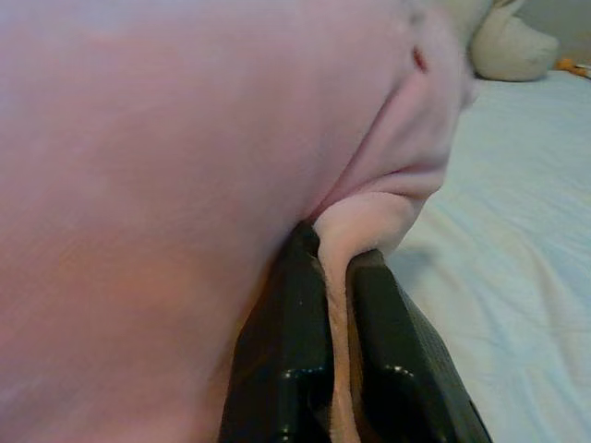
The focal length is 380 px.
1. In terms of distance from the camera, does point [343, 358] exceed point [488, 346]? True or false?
False
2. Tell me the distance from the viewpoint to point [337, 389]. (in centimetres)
Point [337, 389] sits about 6.6 cm away.
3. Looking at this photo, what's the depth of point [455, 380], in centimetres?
Point [455, 380] sits about 6.2 cm away.
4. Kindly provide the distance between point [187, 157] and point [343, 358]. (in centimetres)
approx 4.7 cm
